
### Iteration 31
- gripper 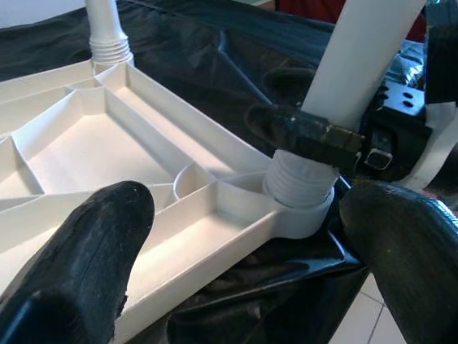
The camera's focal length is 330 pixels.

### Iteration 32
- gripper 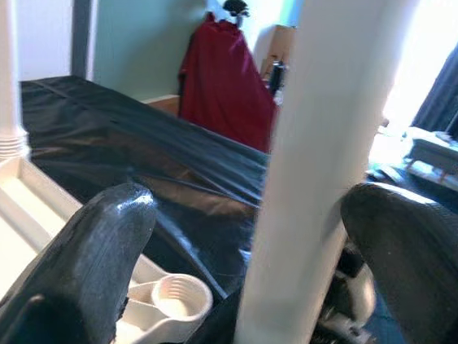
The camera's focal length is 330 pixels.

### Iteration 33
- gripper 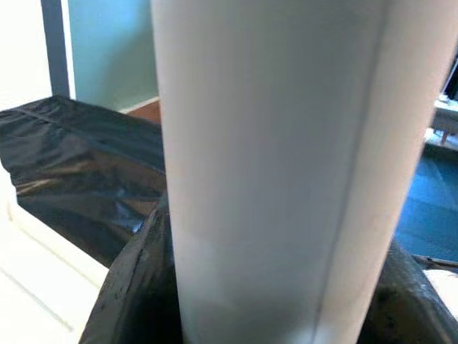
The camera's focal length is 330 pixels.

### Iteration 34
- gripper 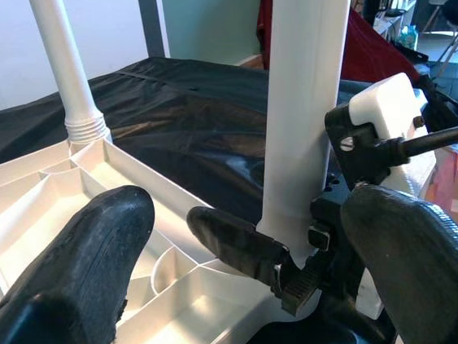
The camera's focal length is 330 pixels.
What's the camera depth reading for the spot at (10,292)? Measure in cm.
6.0 cm.
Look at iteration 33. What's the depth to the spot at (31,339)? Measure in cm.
28.6 cm.
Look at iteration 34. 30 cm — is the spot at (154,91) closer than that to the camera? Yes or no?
No.
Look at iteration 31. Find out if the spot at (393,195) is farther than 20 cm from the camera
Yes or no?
No.
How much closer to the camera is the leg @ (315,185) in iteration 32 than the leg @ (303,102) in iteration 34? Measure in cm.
6.7 cm.
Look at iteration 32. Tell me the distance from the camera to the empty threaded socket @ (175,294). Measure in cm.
30.6 cm.
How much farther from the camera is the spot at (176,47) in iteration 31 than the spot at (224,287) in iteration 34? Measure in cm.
31.1 cm.
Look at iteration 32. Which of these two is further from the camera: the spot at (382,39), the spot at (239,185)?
The spot at (239,185).
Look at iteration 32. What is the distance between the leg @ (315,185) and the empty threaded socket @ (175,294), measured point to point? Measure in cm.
24.9 cm.
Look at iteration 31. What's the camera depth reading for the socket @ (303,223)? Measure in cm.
25.3 cm.
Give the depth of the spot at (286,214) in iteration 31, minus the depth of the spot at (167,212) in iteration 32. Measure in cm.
-19.5 cm.
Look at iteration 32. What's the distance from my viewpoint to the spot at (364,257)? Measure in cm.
9.1 cm.
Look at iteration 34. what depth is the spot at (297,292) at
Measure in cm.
16.5 cm.
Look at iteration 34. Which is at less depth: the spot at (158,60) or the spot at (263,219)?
The spot at (263,219).
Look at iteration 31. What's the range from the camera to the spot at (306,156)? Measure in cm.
20.6 cm.
